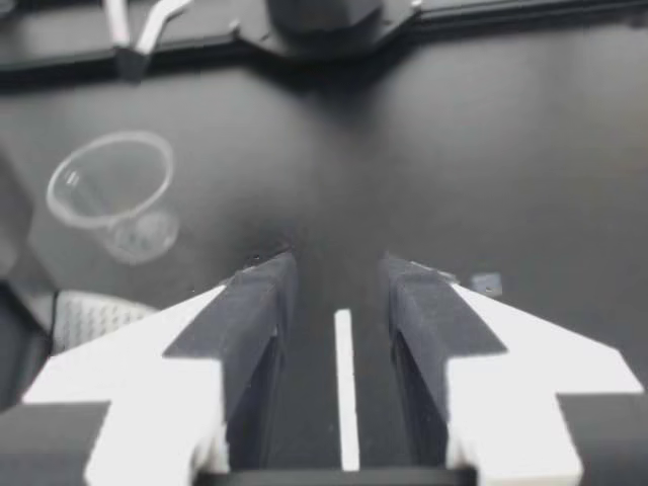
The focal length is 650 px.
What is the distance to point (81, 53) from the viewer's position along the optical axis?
0.658m

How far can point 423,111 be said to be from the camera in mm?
570

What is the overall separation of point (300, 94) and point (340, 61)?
56mm

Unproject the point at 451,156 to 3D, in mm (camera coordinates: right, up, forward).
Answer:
(88, 69, 534)

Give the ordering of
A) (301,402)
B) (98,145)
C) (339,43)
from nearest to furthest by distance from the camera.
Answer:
(301,402), (98,145), (339,43)

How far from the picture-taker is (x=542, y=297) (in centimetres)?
44.6

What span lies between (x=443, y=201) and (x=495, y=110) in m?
0.113

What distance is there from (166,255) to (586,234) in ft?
1.042

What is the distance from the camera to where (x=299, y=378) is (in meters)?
0.427

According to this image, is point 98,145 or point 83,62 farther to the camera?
point 83,62

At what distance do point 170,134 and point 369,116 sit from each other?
0.592ft

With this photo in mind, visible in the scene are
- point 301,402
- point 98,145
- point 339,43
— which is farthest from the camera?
point 339,43

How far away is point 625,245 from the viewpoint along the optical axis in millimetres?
464

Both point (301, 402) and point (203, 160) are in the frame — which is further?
point (203, 160)

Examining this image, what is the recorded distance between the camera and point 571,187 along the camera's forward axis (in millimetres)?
501

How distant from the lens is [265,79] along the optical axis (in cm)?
62.0

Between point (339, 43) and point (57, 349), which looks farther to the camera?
point (339, 43)

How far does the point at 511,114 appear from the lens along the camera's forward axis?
1.824ft

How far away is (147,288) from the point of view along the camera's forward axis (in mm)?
485

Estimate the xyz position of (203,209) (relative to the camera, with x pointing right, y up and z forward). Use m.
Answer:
(-0.115, 0.025, 0.527)

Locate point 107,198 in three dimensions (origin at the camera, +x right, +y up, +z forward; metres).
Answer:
(-0.191, 0.033, 0.521)

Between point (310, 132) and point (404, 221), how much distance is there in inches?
5.17

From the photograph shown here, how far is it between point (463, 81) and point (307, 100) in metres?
0.144
